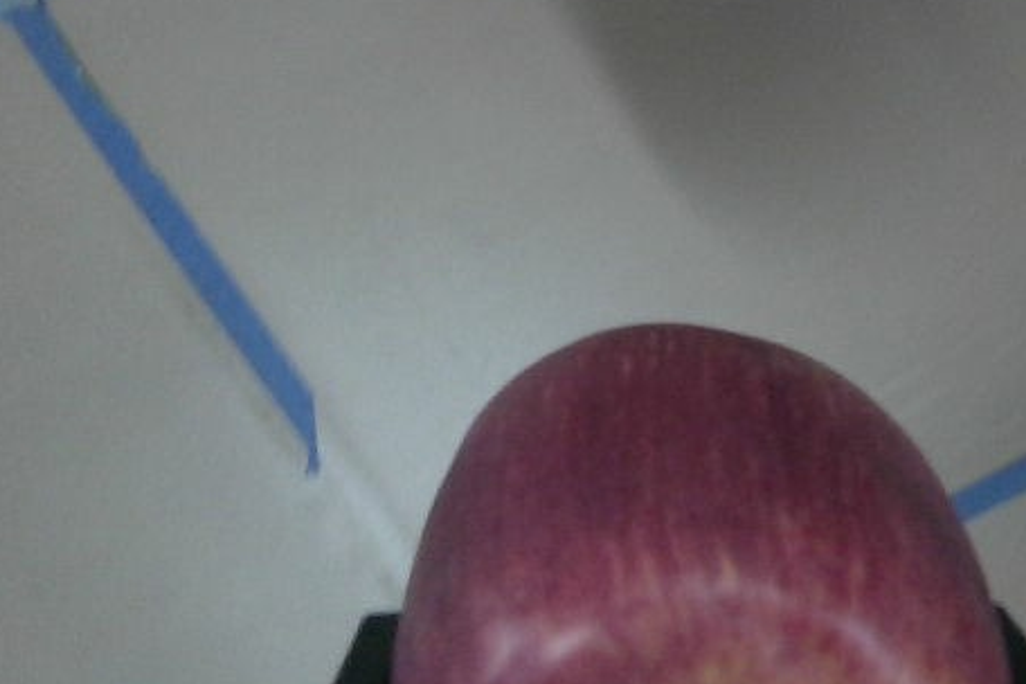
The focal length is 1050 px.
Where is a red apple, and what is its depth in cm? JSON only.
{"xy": [698, 588], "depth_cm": 12.2}
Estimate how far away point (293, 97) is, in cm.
25.5
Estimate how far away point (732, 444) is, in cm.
13.4
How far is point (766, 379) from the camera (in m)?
0.144
